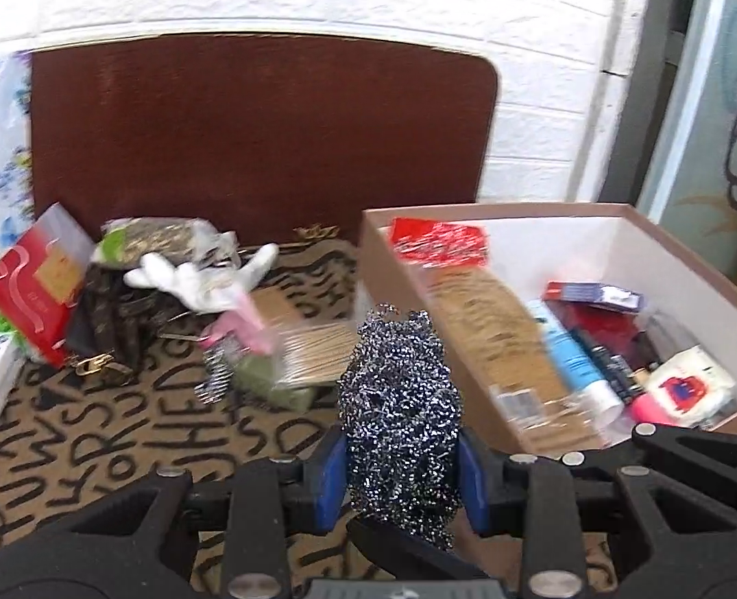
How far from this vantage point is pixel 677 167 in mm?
718

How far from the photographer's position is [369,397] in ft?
0.447

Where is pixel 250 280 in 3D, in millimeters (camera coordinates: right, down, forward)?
(-108, -17, 458)

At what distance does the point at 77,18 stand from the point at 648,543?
53.7 centimetres

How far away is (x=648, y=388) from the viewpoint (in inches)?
14.02

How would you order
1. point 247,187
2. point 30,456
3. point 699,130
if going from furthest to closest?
1. point 699,130
2. point 247,187
3. point 30,456

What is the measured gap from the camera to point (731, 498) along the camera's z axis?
0.356 ft

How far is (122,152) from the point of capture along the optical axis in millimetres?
431

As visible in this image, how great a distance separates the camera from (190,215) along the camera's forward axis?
0.493m

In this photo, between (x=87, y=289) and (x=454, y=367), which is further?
(x=87, y=289)

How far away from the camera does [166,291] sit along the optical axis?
411 mm

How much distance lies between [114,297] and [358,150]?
11.12 inches

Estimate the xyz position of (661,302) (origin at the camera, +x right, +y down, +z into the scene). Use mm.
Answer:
(291, 2, 448)

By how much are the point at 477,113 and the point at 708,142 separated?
0.535 m

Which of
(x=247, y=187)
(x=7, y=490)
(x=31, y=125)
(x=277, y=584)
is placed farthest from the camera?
(x=247, y=187)

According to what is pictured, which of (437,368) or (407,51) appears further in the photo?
(407,51)

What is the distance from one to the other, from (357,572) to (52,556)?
24.3 cm

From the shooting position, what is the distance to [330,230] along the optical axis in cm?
55.8

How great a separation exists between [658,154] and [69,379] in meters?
0.859

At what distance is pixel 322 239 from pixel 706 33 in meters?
0.671

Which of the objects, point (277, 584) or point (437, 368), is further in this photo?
point (437, 368)

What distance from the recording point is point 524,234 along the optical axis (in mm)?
456

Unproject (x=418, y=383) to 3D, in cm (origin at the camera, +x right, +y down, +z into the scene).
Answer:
(1.4, 2.3, 13.9)
